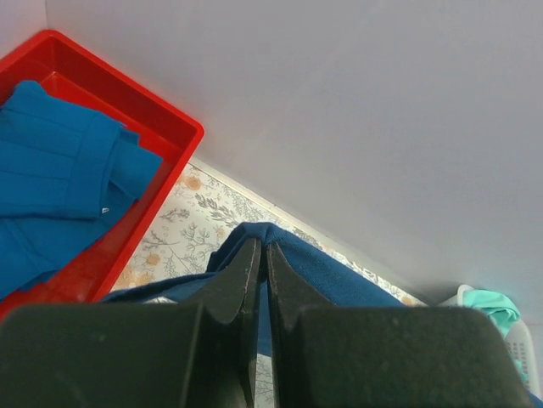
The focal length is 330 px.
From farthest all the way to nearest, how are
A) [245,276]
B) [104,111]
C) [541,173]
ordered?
[104,111], [541,173], [245,276]

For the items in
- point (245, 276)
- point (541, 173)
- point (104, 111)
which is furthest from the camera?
point (104, 111)

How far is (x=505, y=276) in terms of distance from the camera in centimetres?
69.1

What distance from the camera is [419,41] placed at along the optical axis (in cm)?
38.5

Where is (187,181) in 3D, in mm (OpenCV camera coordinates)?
(-144, -48, 625)

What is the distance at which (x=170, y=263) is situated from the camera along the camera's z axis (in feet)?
1.809

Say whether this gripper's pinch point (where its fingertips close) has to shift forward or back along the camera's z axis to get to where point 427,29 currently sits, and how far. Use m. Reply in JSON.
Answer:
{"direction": "forward", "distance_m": 0.224}

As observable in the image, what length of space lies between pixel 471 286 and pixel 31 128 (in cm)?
90.5

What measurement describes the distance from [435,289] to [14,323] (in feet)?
3.013

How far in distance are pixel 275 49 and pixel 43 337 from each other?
0.471 m

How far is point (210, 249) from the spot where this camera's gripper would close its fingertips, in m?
0.460

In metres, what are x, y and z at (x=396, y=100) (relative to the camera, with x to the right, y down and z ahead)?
(0.180, -0.145, 0.452)

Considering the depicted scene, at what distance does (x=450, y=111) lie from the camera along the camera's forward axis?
44.2 cm

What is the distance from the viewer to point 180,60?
1.646ft

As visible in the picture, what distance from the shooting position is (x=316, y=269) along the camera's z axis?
0.579 ft

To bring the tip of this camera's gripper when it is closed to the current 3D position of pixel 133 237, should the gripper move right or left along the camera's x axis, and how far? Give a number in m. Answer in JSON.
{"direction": "left", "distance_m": 0.182}

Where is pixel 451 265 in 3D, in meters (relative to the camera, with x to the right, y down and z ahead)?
(0.405, 0.127, 0.715)

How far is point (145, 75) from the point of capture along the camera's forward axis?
0.544 metres

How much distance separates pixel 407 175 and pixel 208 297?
21.12 inches

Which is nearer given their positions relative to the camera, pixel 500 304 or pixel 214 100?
pixel 214 100

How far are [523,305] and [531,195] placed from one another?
40.0 cm

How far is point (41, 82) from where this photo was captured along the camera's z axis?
0.551 m

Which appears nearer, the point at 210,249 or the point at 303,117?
the point at 303,117

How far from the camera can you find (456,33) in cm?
36.8

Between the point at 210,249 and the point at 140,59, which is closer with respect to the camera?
the point at 140,59

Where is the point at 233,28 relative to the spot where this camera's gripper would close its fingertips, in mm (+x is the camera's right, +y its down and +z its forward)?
(-40, -254, 289)

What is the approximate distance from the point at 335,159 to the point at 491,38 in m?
0.265
